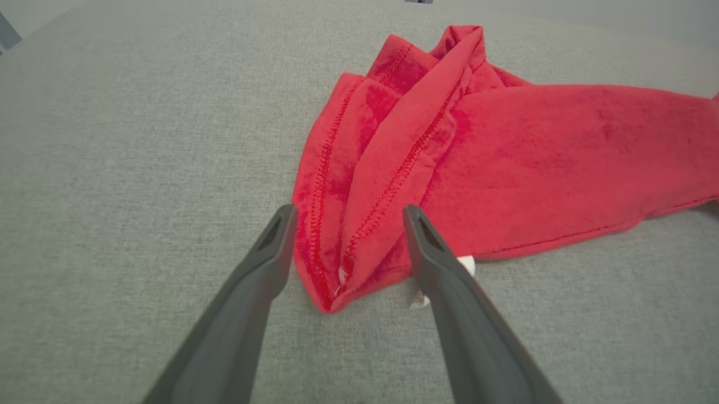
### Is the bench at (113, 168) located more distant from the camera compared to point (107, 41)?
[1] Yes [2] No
[2] No

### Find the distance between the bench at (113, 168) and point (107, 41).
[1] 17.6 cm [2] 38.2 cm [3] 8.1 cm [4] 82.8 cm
[1] 17.6 cm

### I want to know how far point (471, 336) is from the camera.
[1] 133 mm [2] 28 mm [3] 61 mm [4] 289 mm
[3] 61 mm

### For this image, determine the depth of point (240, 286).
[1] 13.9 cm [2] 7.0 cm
[2] 7.0 cm

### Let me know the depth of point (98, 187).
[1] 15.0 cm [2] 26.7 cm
[1] 15.0 cm

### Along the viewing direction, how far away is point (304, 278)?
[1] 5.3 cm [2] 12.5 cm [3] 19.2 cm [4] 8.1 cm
[2] 12.5 cm

